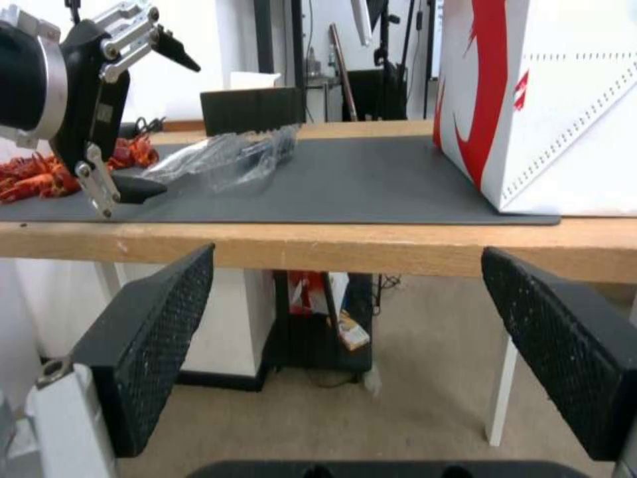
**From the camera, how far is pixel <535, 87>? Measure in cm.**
Pixel <535, 87> sits about 25.0 centimetres away.

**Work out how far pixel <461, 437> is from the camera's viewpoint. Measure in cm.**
I'd estimate 104.8 centimetres.

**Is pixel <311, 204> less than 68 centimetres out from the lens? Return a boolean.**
true

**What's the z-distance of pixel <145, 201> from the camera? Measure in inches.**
About 14.5 inches from the camera.

